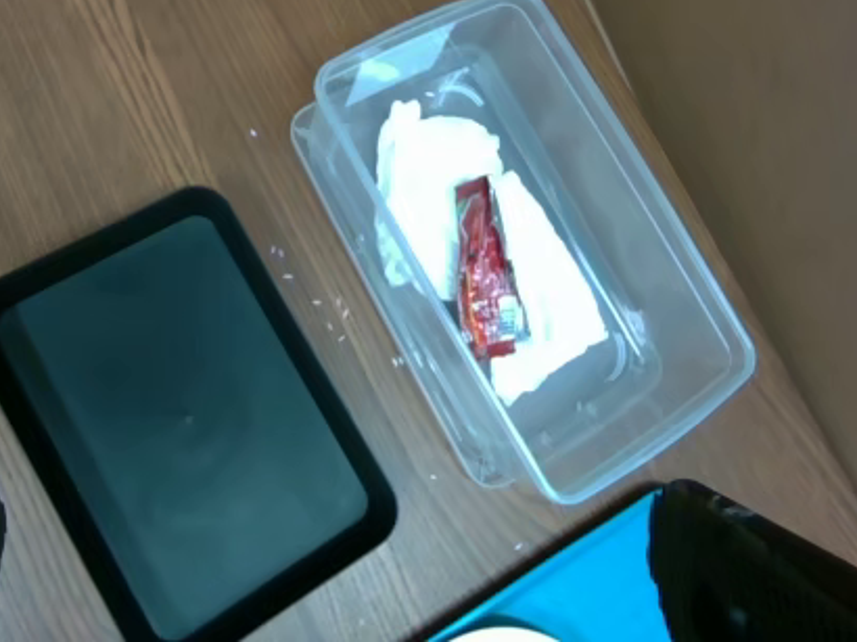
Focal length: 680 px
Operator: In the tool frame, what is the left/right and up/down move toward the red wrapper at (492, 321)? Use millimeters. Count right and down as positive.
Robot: (118, 182)
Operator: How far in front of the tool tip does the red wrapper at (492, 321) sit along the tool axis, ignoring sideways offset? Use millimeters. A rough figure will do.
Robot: 360
